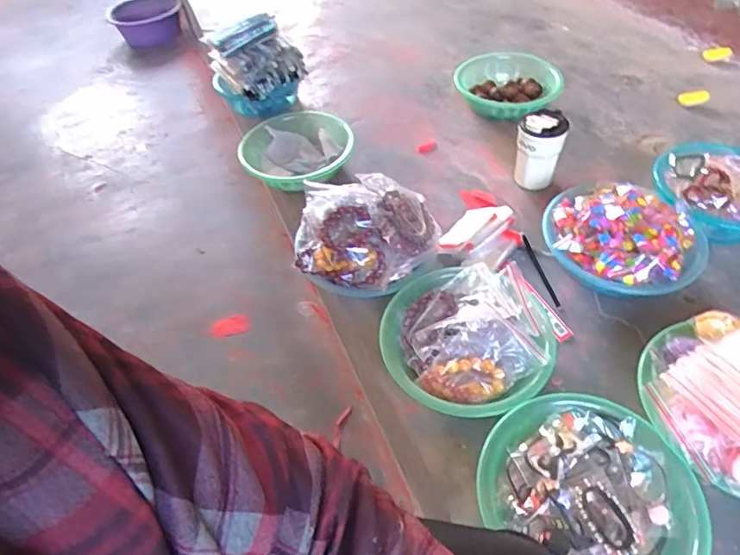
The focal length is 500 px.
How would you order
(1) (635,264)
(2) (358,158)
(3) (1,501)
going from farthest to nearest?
(2) (358,158) > (1) (635,264) > (3) (1,501)

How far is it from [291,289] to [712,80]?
1.129 m

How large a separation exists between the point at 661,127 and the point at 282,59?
87.6 centimetres

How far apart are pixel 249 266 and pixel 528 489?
77.1 centimetres

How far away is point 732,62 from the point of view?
1258 mm

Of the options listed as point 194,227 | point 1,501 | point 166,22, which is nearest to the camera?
point 1,501

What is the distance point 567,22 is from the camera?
141.2 centimetres

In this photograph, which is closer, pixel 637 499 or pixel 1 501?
pixel 1 501

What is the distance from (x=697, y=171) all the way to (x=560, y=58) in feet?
1.967

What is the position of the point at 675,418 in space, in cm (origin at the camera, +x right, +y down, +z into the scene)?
(36.4, 16.8, 59.1)

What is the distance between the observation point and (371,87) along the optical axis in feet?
4.435

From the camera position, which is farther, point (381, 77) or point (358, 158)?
point (381, 77)

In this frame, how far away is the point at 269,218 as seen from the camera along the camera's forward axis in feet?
4.200

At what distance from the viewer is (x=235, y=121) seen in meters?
1.682

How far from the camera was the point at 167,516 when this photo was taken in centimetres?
20.7

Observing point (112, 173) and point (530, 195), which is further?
point (112, 173)

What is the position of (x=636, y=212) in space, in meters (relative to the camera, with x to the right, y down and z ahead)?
(0.409, -0.100, 0.763)

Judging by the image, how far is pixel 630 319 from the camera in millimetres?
777

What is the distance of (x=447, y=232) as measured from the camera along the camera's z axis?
915 mm

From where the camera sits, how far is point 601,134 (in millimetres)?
1069

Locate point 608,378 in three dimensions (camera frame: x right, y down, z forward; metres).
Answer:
(0.348, 0.148, 0.724)

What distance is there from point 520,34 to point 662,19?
385 millimetres

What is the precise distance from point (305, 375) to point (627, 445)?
0.611 meters
